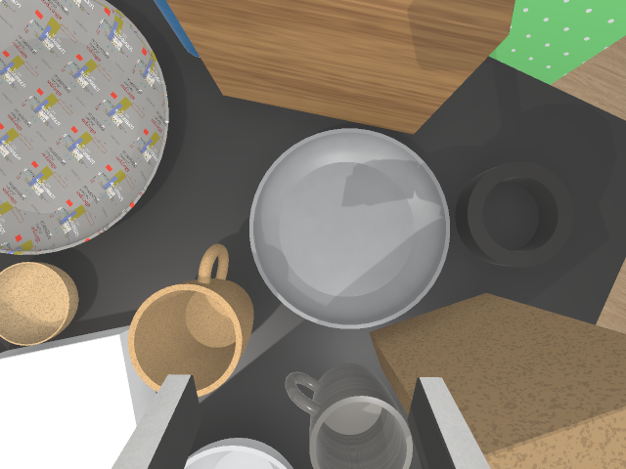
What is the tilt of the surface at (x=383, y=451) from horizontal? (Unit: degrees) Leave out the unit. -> 88
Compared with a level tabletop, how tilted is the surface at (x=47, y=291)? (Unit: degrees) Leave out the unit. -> 0
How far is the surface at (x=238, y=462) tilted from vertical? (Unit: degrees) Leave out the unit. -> 90
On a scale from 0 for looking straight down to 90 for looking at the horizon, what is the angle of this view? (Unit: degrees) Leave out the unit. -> 1
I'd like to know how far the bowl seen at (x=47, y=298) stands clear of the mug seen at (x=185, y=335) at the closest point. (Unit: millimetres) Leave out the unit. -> 95
